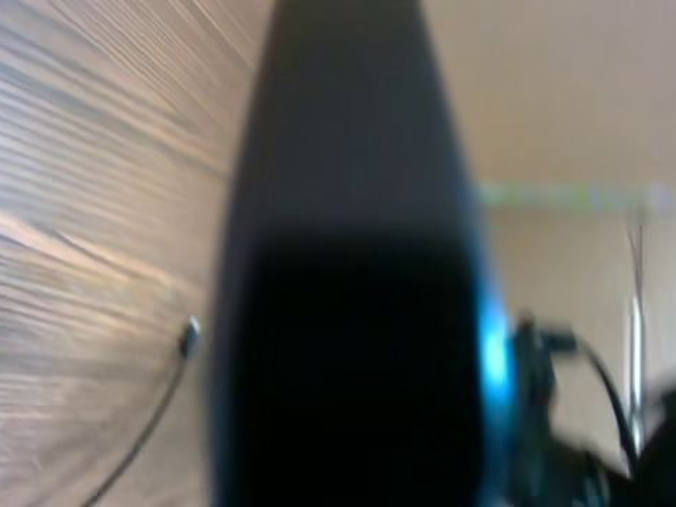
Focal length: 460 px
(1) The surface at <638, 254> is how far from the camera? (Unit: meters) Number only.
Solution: 0.918
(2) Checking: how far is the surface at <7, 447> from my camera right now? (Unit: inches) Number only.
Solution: 9.5
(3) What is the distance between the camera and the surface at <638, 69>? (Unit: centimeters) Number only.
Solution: 58.9
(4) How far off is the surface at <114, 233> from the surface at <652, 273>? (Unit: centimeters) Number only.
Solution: 96.9
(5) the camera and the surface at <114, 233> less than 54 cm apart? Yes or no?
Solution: yes
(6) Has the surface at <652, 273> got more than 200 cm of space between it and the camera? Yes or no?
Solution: no
